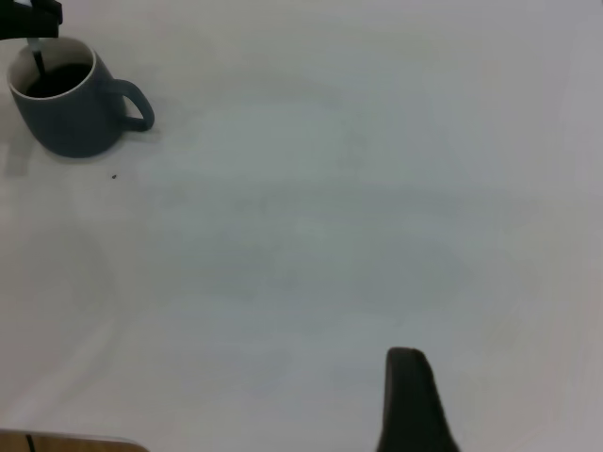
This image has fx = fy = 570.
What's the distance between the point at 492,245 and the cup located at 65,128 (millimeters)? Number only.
412
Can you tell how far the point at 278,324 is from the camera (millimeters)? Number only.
490
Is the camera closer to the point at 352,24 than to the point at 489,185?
no
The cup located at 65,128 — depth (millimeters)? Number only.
544
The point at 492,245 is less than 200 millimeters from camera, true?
no
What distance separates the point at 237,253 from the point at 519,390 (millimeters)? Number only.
262
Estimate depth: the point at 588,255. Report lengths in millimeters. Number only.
523
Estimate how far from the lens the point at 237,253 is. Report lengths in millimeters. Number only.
523
